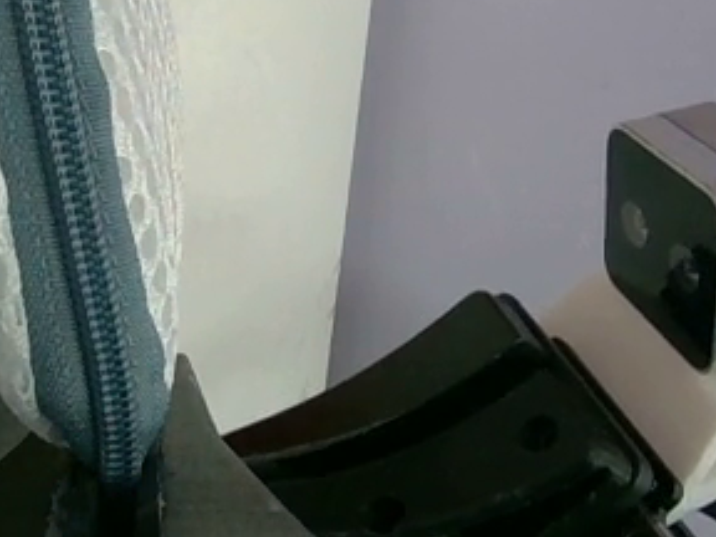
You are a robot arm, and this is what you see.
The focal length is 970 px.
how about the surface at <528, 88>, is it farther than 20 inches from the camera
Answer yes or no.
yes
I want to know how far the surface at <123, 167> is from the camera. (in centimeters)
10.2 centimeters
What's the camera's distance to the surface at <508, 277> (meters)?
0.782 meters
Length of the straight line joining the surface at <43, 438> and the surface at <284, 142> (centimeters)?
50.5 centimeters
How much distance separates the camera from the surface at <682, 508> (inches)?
7.8 inches
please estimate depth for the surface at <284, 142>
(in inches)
23.6 inches
